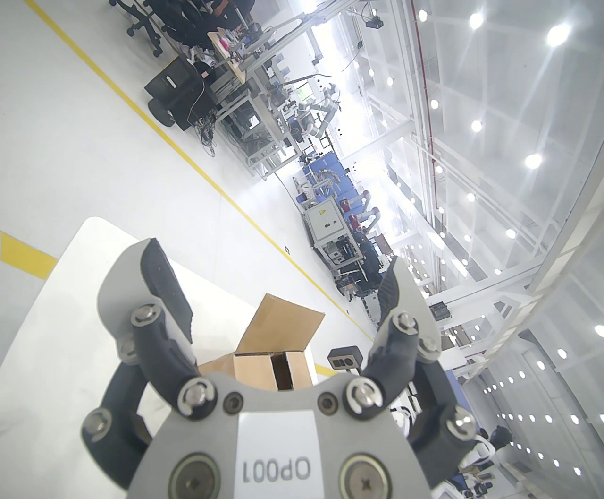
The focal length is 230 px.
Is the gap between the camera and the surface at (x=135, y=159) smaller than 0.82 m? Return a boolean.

False

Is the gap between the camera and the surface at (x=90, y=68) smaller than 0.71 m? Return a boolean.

False

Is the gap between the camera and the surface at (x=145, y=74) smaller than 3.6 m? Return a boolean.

True

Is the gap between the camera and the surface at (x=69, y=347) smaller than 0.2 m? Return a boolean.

False

